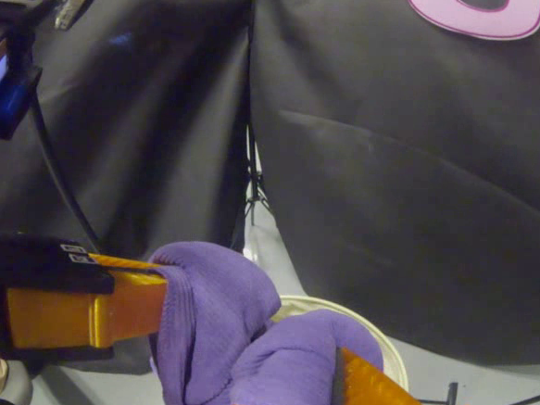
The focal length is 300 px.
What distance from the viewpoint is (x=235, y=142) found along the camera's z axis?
0.731 meters

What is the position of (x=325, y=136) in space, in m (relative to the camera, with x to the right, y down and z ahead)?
(0.117, -0.165, 0.625)

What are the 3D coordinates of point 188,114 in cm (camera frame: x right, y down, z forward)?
(-19.3, -23.0, 64.0)

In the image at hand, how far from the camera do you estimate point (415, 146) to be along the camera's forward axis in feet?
1.646

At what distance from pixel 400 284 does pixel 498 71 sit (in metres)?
0.613

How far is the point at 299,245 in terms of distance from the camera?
867 mm

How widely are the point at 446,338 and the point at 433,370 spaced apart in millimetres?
238

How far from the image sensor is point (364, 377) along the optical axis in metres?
0.095

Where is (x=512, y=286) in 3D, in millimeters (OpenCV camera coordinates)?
(518, 197, 453)

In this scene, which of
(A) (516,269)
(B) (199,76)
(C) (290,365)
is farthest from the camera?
(B) (199,76)

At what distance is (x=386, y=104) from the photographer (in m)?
0.506

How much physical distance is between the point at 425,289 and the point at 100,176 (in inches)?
32.53

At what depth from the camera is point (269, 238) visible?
111.9 centimetres

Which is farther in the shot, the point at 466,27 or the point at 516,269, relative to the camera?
the point at 516,269

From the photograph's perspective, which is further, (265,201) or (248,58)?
(265,201)

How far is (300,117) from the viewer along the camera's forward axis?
64.3 cm

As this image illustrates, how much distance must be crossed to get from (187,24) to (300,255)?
78.0cm

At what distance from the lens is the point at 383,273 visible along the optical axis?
70.2 centimetres

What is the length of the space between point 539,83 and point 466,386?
42.54 inches

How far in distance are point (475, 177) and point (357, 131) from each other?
0.258 metres

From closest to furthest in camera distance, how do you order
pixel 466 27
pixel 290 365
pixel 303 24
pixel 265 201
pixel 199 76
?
pixel 290 365
pixel 466 27
pixel 303 24
pixel 199 76
pixel 265 201

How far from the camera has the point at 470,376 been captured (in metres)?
0.697
